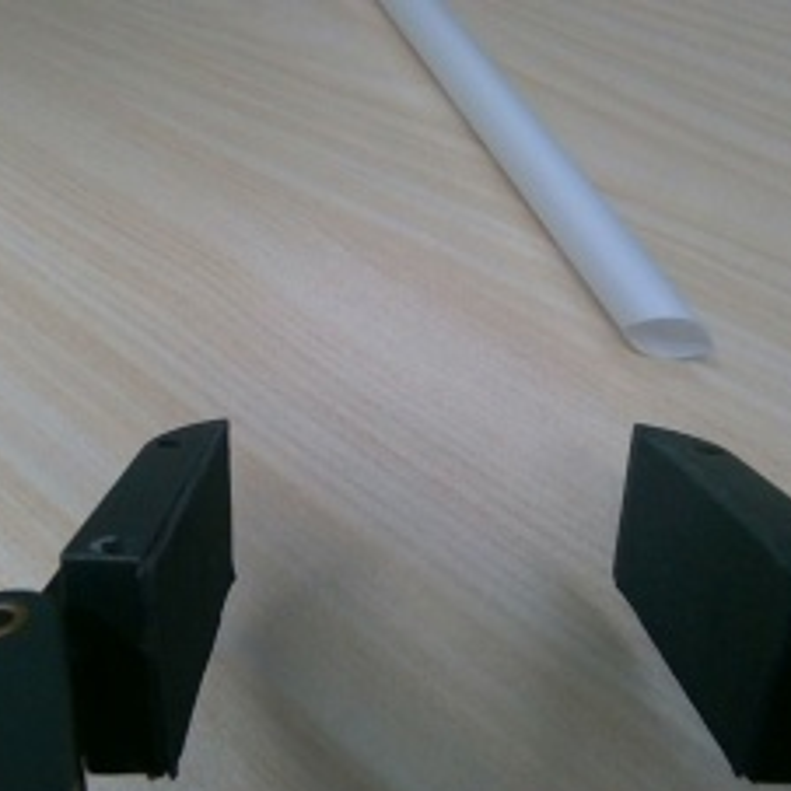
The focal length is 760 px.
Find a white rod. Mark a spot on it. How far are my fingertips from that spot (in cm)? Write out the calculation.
Where the fingertips would meet: pixel (412, 464), depth ~ 11.2 cm
White rod: pixel (645, 306), depth ~ 13.6 cm
Forward = object depth - fingertip depth = 13.6 - 11.2 = 2.4 cm
Right of the fingertips ~ 4.4 cm
Down from the fingertips ~ -2.7 cm
Straight-line distance = sqrt(forward**2 + right**2 + down**2) = sqrt(2.4**2 + 4.4**2 + (-2.7)**2) = 5.7 cm
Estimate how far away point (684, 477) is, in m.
0.080
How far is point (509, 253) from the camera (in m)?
0.154
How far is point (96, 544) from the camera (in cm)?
6.7
